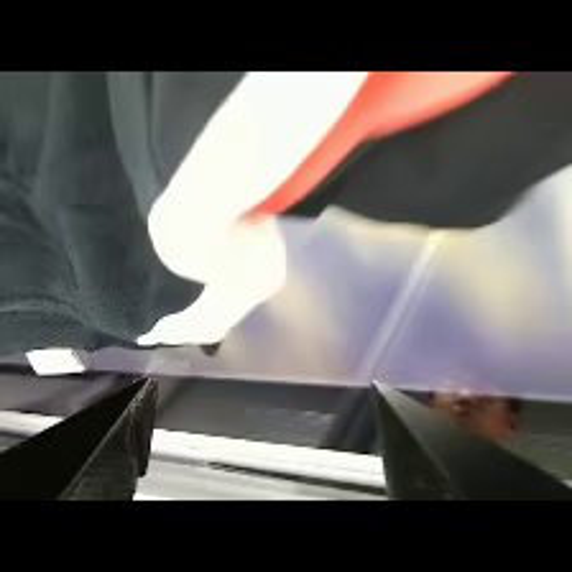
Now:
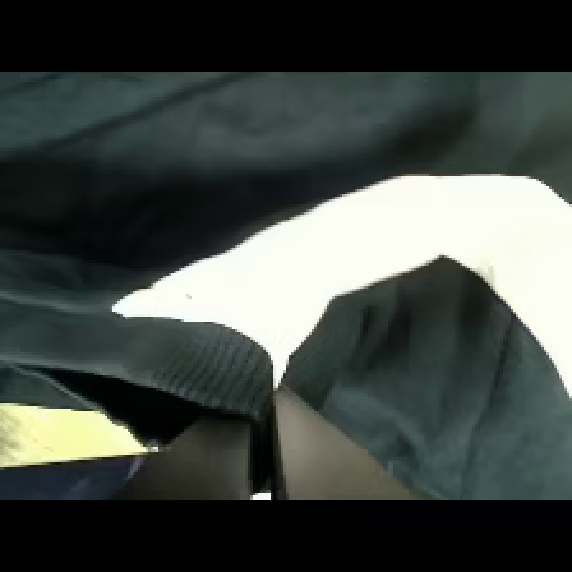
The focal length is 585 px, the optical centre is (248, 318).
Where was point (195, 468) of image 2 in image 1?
on the gripper
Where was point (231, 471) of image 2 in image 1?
on the gripper
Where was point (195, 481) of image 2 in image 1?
on the gripper
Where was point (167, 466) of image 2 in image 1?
on the gripper
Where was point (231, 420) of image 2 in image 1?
on the gripper
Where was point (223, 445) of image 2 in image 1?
on the gripper
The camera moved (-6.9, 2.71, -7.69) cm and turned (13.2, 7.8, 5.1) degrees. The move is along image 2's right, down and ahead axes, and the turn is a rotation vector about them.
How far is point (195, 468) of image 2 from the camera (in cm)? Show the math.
Same point in image 1: it moves with the camera, so can't triangulate
Depth by eye ≈ 11.0 cm
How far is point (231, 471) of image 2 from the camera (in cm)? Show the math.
Same point in image 1: it moves with the camera, so can't triangulate
Depth by eye ≈ 11.0 cm
